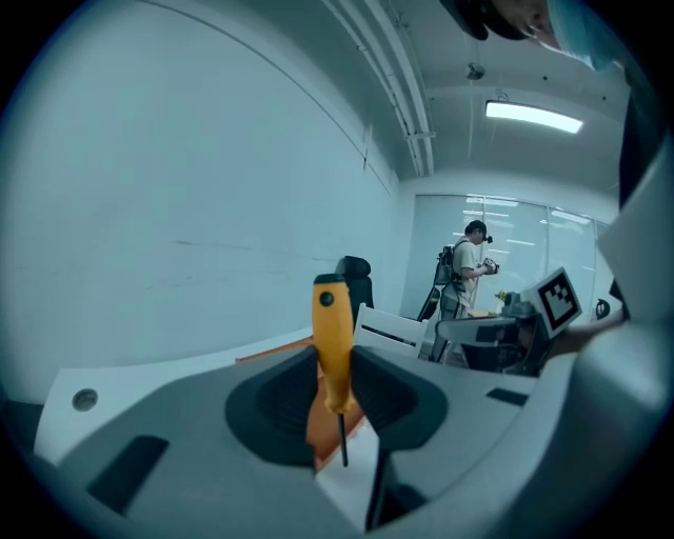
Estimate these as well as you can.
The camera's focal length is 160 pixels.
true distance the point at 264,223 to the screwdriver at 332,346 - 755 mm.
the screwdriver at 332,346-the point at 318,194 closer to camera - The screwdriver at 332,346.
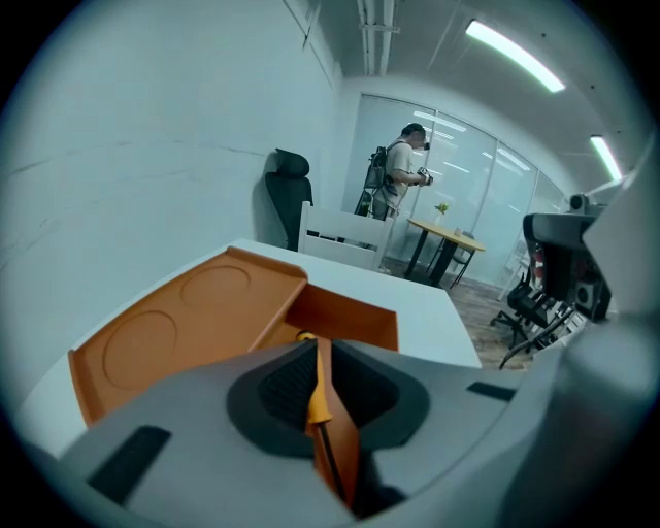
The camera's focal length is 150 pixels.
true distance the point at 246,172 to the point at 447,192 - 2553 mm.
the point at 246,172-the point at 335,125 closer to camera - The point at 246,172.
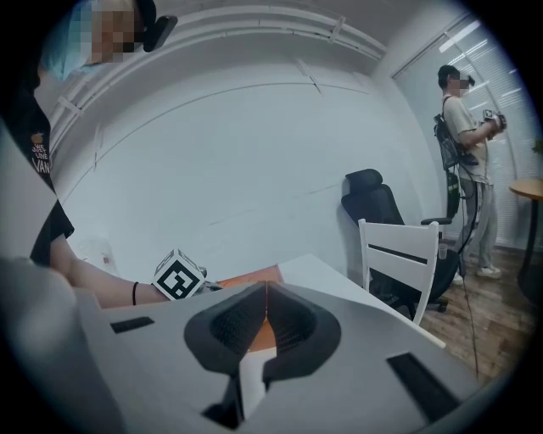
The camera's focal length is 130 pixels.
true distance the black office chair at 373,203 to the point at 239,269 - 1126 mm.
